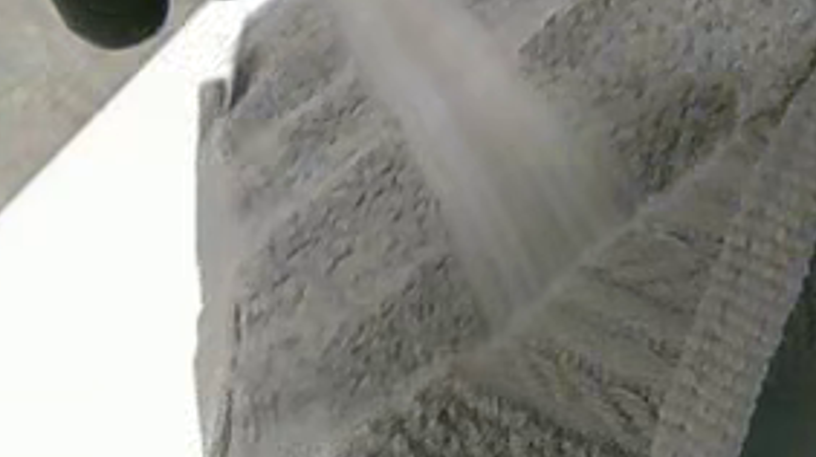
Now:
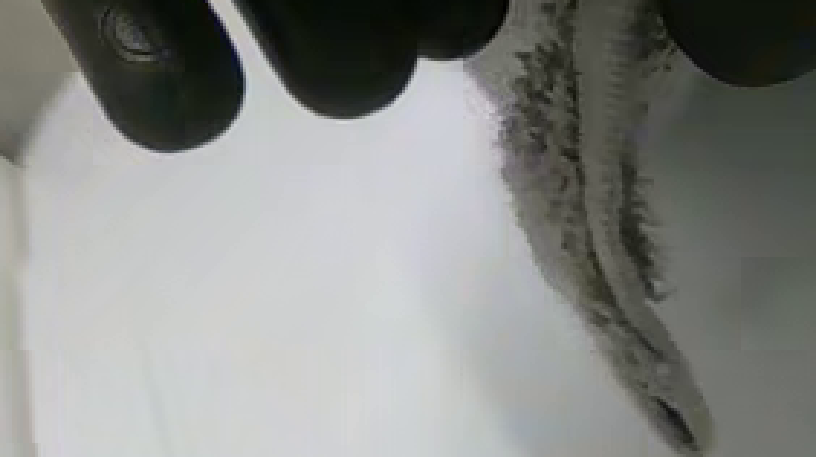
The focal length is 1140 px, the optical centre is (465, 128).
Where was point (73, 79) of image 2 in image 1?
out of view
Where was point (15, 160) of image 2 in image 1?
out of view
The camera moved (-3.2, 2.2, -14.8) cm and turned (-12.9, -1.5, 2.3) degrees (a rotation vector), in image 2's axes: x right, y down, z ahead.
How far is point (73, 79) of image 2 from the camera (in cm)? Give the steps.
Match in image 1: out of view, so can't triangulate
Depth ≈ 76.2 cm
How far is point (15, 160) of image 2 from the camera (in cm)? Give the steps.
Match in image 1: out of view, so can't triangulate
Depth ≈ 76.2 cm
